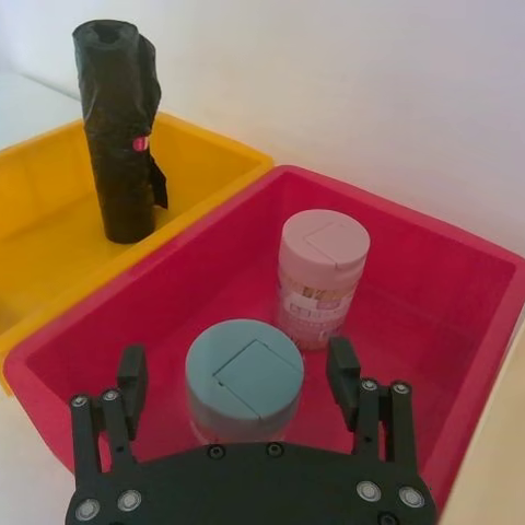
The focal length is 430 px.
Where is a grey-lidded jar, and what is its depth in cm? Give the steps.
Position in the image: (244, 377)
Opposite edges: (185, 380), (302, 380)
Size in pixels = 302 - 185 = 117 px
Physical size ≈ 4.6 cm
Distance = focal length · physical size / size in pixels = 430 · 4.6 / 117 = 16.9 cm
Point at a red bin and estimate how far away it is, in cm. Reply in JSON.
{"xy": [439, 362], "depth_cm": 27.1}
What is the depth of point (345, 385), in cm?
15.4
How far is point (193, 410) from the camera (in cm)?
17.6
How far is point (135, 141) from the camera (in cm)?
29.1
